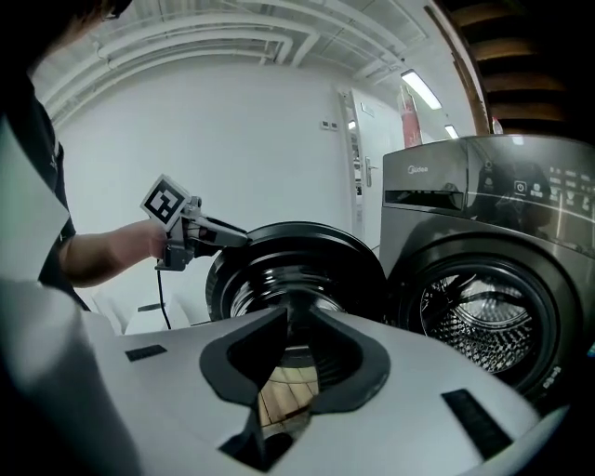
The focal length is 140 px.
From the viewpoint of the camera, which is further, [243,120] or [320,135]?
[320,135]

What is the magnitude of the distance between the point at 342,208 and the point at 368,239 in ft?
1.70

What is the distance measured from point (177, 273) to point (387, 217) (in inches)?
55.80

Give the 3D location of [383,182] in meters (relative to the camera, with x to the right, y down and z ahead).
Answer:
(0.215, -0.146, 0.313)

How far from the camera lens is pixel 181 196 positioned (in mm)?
170

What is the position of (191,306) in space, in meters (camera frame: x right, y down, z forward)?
(-0.986, 0.608, 1.023)

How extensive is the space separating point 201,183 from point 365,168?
158.5 cm

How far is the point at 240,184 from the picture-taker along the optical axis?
104.4 centimetres

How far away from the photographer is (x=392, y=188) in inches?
11.31

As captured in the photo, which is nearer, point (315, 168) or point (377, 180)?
point (315, 168)

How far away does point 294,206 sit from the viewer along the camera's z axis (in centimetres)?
126.7

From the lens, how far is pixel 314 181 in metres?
1.29

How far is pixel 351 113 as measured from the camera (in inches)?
46.79

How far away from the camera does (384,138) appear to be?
1.45 meters

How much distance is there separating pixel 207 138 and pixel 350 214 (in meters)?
1.56

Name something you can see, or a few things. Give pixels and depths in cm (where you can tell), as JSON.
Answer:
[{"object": "drum", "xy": [479, 315]}, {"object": "door", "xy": [297, 269], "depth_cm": 22.7}]

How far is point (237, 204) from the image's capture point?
1.07 meters

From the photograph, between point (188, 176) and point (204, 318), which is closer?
point (188, 176)
